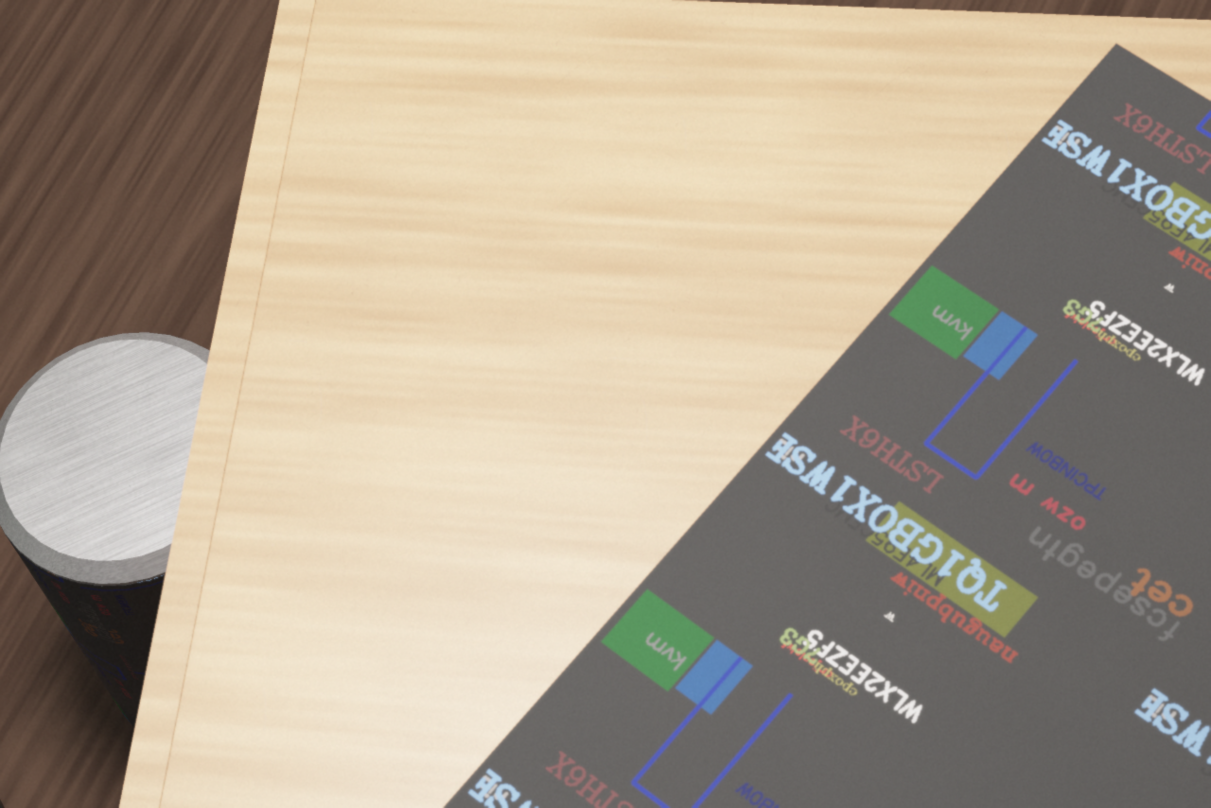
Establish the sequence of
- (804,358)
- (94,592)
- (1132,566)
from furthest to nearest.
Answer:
(94,592), (804,358), (1132,566)

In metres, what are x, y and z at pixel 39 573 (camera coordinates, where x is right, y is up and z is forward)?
(-0.133, -0.040, 0.816)

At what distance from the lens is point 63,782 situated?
911mm

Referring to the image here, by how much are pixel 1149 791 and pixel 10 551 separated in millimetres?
456

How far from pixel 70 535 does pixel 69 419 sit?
0.100ft

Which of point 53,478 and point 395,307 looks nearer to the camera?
point 395,307

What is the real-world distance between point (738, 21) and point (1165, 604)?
14.8cm

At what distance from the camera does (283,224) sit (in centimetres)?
64.8

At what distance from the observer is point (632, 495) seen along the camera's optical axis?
61.3 centimetres

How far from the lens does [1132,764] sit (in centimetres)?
56.6

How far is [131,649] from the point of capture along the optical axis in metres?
0.84

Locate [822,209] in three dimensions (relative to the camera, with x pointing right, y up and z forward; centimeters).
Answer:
(4.0, 3.6, 63.5)

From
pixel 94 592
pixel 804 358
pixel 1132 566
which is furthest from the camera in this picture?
pixel 94 592

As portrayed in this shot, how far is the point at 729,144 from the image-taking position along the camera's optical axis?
64.4 centimetres

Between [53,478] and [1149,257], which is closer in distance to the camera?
[1149,257]

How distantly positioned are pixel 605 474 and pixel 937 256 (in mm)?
70

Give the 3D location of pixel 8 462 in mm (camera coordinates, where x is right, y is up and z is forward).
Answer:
(-140, -14, 817)

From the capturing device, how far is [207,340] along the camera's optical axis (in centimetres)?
96.7

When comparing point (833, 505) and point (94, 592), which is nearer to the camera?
point (833, 505)

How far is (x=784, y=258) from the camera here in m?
0.63

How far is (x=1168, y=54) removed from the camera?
0.64 m

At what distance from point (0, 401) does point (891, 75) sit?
394mm

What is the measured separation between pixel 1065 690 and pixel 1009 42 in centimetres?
13.6
